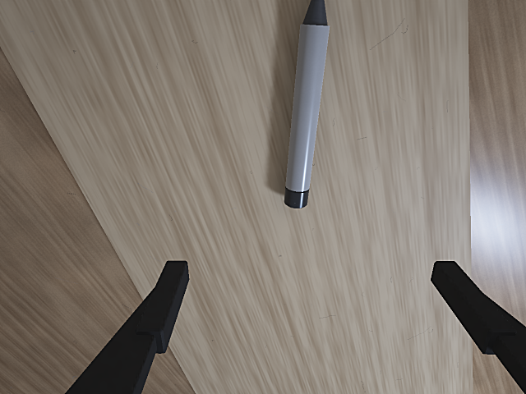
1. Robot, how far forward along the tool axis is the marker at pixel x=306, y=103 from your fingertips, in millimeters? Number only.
113
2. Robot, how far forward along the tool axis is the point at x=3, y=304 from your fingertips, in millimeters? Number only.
142
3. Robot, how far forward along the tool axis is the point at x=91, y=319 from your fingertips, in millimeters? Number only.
143
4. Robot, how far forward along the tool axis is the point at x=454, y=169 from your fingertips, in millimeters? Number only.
132
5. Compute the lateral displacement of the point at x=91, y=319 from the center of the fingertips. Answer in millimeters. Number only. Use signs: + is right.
-156
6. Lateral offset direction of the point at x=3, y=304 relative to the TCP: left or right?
left
